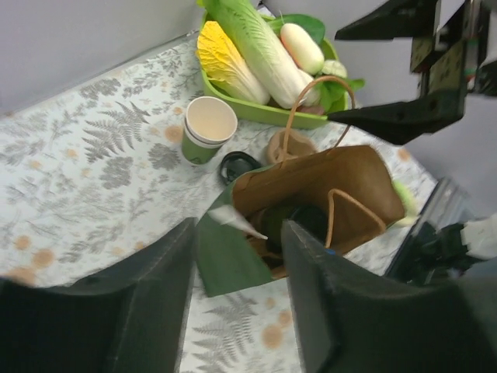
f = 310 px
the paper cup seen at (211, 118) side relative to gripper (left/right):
Left.
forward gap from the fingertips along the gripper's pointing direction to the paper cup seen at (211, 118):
13.4 in.
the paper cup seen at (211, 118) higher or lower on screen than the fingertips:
Higher.
